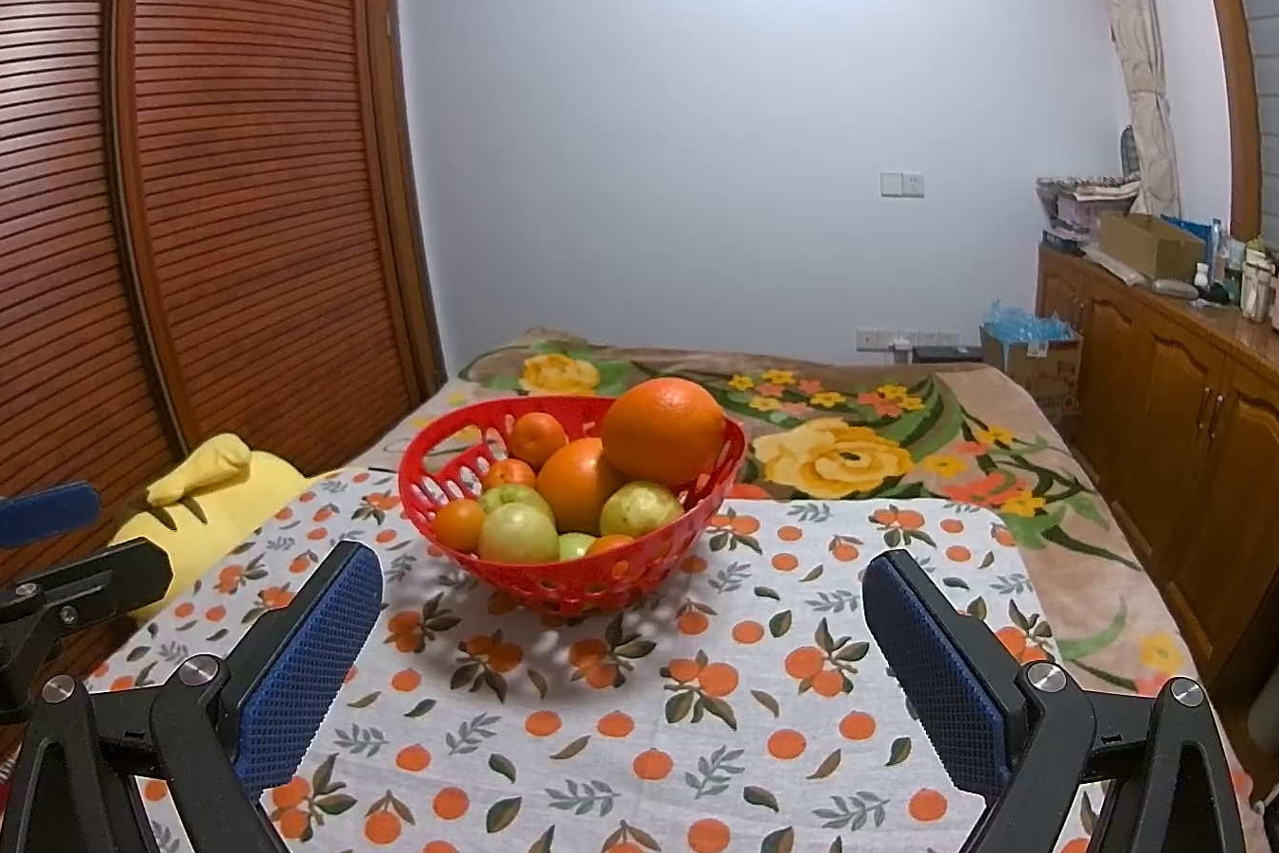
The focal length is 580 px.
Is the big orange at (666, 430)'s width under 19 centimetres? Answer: Yes.
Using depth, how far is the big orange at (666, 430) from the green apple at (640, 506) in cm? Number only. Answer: 5.5
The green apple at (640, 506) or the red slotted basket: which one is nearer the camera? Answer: red slotted basket
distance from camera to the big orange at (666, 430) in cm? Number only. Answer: 38.9
